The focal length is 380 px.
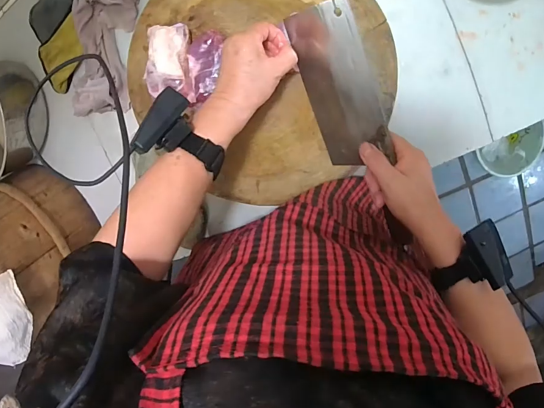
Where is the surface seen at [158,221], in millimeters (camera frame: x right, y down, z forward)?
(-107, 18, 343)

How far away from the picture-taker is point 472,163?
124.7 cm

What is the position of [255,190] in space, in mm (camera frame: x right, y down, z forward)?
(-24, -20, 532)

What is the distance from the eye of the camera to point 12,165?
546mm

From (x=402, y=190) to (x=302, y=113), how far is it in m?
0.170

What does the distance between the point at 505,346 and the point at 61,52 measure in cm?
77.3

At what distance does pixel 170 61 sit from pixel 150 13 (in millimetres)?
92

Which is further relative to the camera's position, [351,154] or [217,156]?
[351,154]

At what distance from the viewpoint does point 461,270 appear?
35.5 centimetres

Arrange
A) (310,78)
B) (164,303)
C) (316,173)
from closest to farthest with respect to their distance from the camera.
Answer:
(164,303)
(310,78)
(316,173)

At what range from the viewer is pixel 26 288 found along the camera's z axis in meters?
0.486

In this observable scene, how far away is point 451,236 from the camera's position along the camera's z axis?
14.40 inches

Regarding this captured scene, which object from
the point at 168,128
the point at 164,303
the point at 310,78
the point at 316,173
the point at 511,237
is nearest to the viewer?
the point at 164,303

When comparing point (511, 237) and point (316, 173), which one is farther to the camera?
point (511, 237)

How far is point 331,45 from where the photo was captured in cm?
38.4

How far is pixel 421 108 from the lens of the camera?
20.00 inches

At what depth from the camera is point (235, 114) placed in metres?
0.383

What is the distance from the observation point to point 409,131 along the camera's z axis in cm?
52.9

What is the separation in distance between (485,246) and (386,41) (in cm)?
27.2

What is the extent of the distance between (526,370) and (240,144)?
1.523ft

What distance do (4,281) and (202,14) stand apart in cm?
47.8

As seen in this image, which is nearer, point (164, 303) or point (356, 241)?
point (164, 303)

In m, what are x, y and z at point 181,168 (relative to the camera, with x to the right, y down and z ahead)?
(-0.088, -0.033, 0.357)
